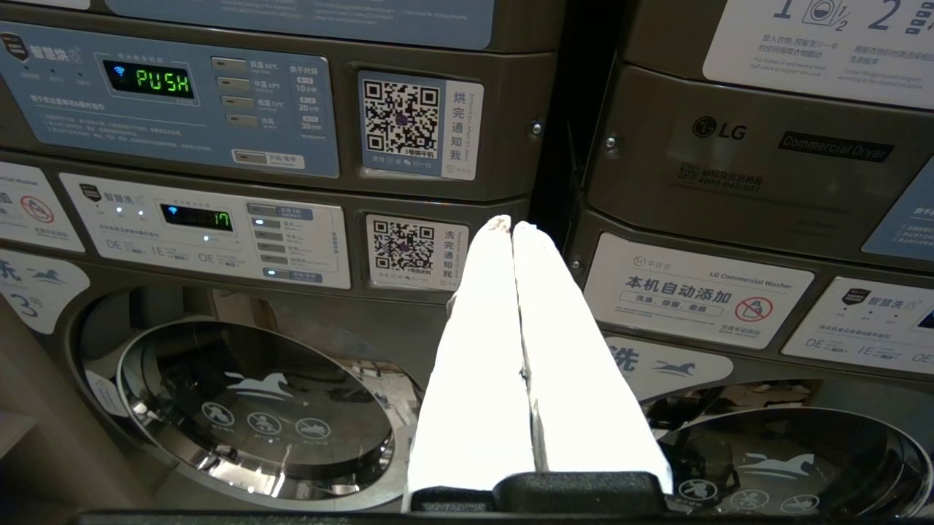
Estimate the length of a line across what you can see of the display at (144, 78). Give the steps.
Physical size ≈ 6.9 cm
Edges: (106, 74), (190, 84)
Size in the image = sqrt((190 - 106)^2 + (84 - 74)^2) = 85 px
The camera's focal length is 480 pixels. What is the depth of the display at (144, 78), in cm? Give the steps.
Depth = focal length * physical size / size in the image = 480 * 6.9 / 85 = 39.0 cm
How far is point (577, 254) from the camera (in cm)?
49.0
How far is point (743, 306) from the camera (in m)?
0.47
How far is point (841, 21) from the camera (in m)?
0.31
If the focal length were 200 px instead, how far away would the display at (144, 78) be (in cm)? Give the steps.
Depth = focal length * physical size / size in the image = 200 * 6.9 / 85 = 16.2 cm
